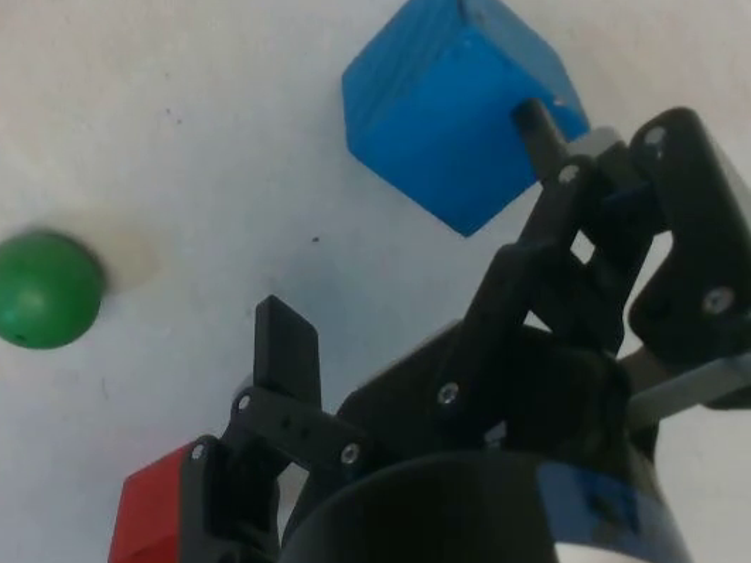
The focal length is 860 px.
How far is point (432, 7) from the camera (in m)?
0.25
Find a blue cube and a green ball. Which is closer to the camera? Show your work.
Blue cube: at (456, 106), depth: about 23.6 cm
Green ball: at (41, 289), depth: about 30.3 cm
Depths: 23.6 < 30.3
Closer to the camera: blue cube
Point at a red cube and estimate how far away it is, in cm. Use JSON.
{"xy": [149, 535], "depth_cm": 39.4}
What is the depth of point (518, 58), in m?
0.23
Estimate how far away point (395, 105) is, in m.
0.24
